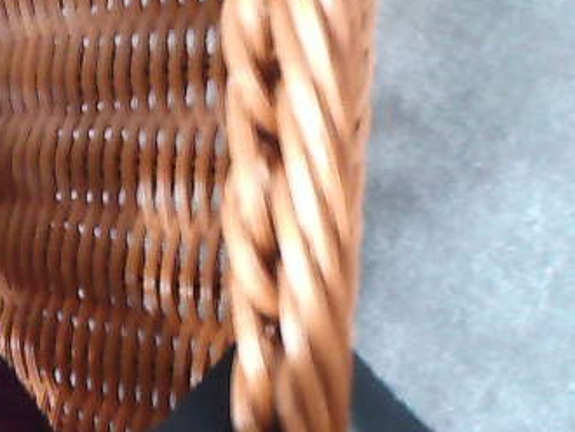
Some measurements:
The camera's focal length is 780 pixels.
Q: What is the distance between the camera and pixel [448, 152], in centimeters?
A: Roughly 21.9 cm.
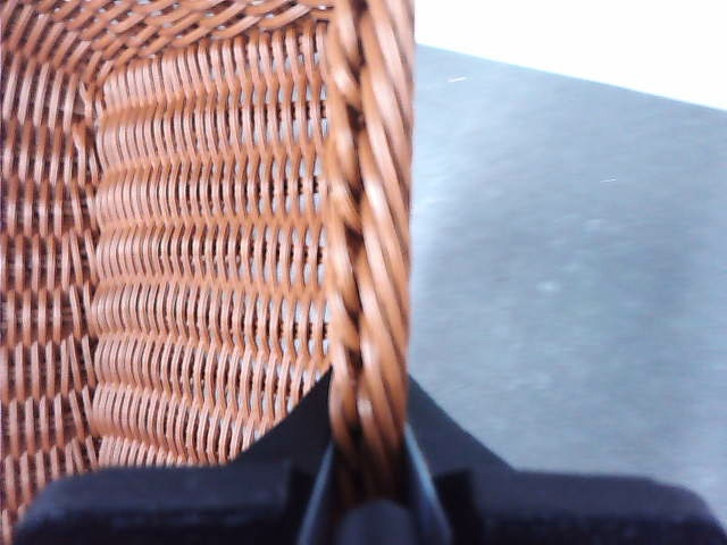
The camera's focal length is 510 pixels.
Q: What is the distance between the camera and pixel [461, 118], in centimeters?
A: Roughly 59.4 cm.
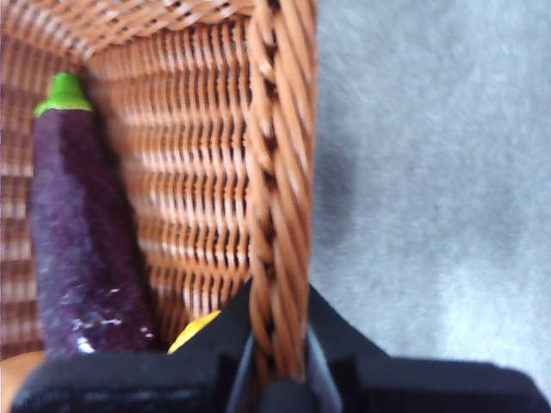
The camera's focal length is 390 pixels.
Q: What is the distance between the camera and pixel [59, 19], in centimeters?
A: Roughly 18.7 cm.
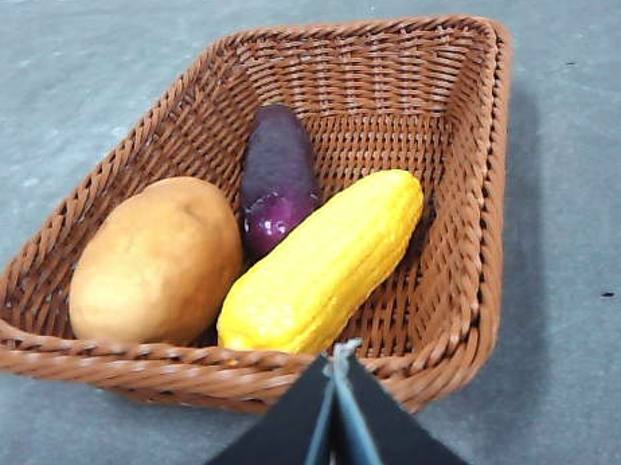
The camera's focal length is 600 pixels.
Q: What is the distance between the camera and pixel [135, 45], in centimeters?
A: Roughly 61.6 cm.
